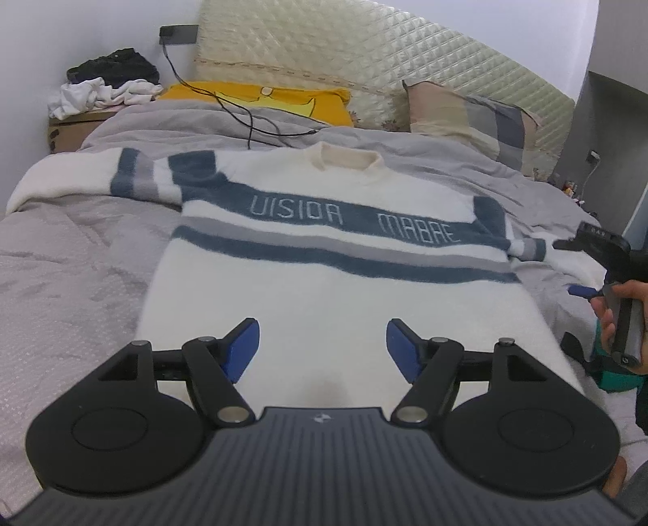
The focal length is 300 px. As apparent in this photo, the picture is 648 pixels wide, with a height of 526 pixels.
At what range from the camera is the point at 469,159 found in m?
0.86

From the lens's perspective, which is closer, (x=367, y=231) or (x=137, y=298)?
(x=137, y=298)

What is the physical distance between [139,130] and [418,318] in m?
0.71

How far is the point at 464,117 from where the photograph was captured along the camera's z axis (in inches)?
39.56

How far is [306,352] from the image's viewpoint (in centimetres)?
24.8

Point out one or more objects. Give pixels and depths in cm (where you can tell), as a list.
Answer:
- white fluffy sweater [324,291]: 31.1 cm
- patchwork pillow [470,117]: 101.2 cm
- black cable [243,117]
- quilted headboard [364,52]: 98.6 cm
- grey bedspread [73,283]: 24.5 cm
- yellow cushion [259,101]

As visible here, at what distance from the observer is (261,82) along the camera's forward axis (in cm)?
101.1

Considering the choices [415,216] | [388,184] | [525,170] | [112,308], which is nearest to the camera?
[112,308]

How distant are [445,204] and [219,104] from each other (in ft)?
2.12

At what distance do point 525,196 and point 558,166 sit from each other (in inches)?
34.69

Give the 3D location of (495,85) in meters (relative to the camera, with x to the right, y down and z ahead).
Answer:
(0.750, -0.749, 1.036)

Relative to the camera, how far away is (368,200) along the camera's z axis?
1.722ft

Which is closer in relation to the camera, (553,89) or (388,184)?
(388,184)

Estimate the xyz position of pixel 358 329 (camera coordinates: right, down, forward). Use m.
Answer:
(0.031, 0.070, 0.281)

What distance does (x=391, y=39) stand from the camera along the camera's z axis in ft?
3.14

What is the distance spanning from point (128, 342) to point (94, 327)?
44mm

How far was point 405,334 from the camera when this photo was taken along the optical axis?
0.389 feet

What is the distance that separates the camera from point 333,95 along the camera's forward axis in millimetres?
1002
